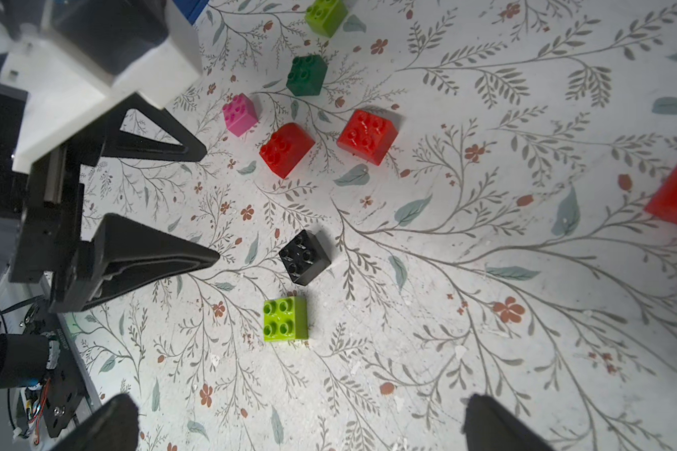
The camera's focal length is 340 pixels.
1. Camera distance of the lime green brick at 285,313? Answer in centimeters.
Depth: 27.7 cm.
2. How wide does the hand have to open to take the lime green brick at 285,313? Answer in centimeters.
My estimate is 3.7 cm.
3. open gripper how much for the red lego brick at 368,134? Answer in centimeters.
roughly 4.2 cm
